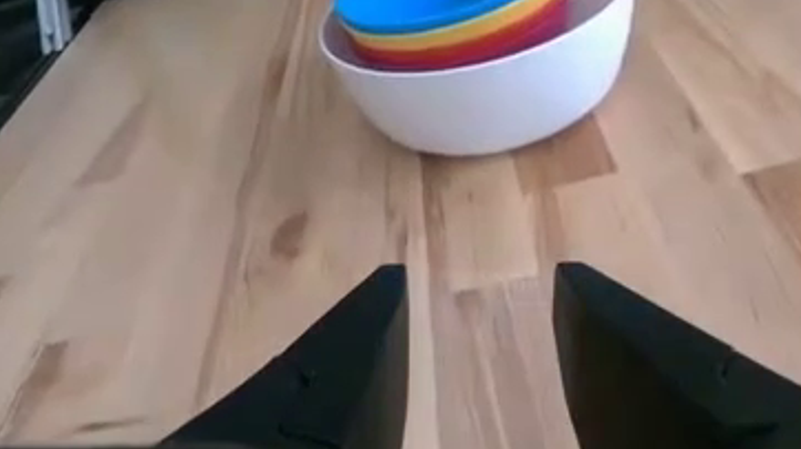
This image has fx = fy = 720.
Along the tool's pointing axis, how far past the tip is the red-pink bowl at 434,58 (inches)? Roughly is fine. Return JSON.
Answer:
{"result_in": 9}
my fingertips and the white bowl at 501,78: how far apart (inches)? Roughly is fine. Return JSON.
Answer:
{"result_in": 8}
